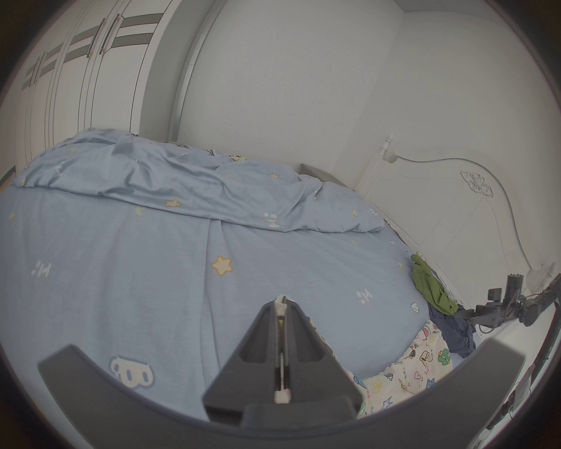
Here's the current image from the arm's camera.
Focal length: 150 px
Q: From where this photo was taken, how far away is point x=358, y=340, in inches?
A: 8.0 in.
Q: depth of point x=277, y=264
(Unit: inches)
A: 11.3 in.
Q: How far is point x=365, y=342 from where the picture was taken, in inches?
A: 7.9 in.
